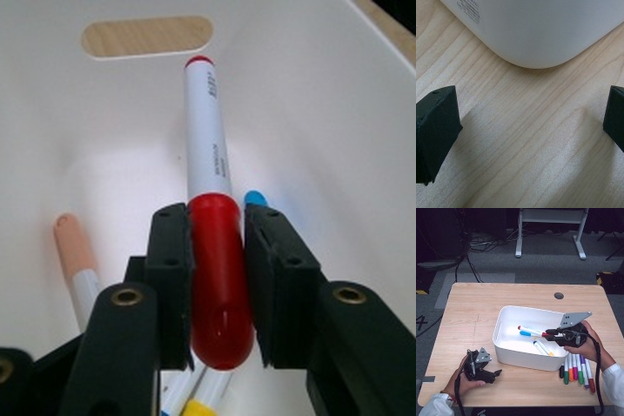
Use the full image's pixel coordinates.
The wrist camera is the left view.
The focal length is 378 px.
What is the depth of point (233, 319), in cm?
8.3
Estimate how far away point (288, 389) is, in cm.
21.8
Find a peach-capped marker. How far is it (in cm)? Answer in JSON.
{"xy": [73, 248], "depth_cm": 23.7}
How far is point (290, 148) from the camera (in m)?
0.259
